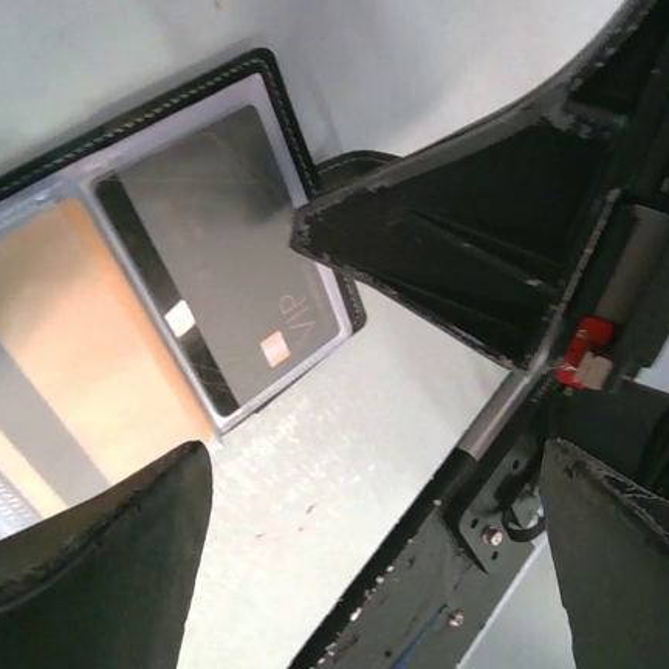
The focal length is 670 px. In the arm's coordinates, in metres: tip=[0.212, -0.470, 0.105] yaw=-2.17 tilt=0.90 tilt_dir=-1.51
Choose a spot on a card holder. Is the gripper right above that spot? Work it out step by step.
Card holder: pixel (70, 325)
Going straight down, the gripper lands at: (174, 356)
Gap right in the image ≈ -0.030 m
Gap up in the image ≈ 0.017 m
Image right, in the arm's axes = (cos(yaw), sin(yaw)) = (cos(-2.17), sin(-2.17)) = (-0.564, -0.826)
Image up, in the arm's axes = (-sin(yaw), cos(yaw)) = (0.826, -0.564)
Move = gap right * image right + gap up * image up = -0.030 * (-0.564, -0.826) + 0.017 * (0.826, -0.564) = (0.031, 0.015) m
Goal = tip + move = (0.212, -0.470) + (0.031, 0.015) = (0.243, -0.455) m
Length of the move = sqrt(0.031^2 + 0.015^2) = 0.034 m
Lined up (within 0.02 m)? 0.034 >= 0.02, so no
